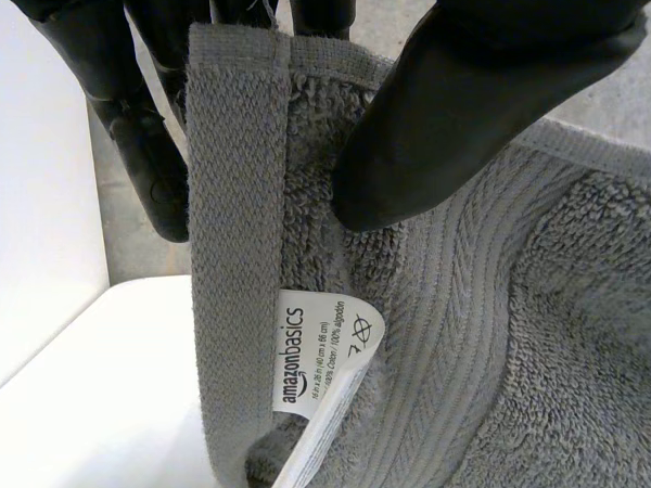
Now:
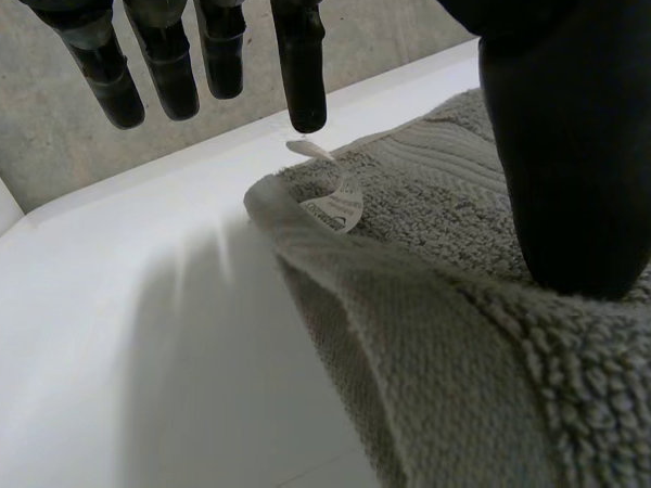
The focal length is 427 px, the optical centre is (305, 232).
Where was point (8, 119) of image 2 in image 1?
[131, 203]
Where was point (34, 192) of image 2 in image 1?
[124, 266]
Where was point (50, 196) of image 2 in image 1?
[136, 274]
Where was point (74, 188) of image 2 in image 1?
[158, 273]
